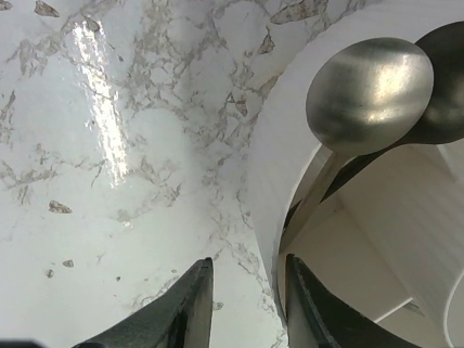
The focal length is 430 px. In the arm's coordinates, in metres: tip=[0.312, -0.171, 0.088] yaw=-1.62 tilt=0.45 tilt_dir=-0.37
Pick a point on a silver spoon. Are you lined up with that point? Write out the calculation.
Silver spoon: at (370, 93)
Spot straight below the gripper: (226, 184)
Gap right in the picture ≈ 0.034 m
Gap up in the picture ≈ 0.061 m
Picture right, in the arm's axes = (cos(yaw), sin(yaw)) = (cos(-1.62), sin(-1.62)) = (-0.049, -0.999)
Picture up, in the arm's axes = (-sin(yaw), cos(yaw)) = (0.999, -0.049)
Move = gap right × picture right + gap up × picture up = 0.034 × (-0.049, -0.999) + 0.061 × (0.999, -0.049) = (0.059, -0.037) m
Goal = tip + move = (0.312, -0.171) + (0.059, -0.037) = (0.371, -0.208) m
Distance to move = √(0.059² + (-0.037)²) = 0.070 m
Lined up (within 0.02 m)? 0.070 ≥ 0.02, so no
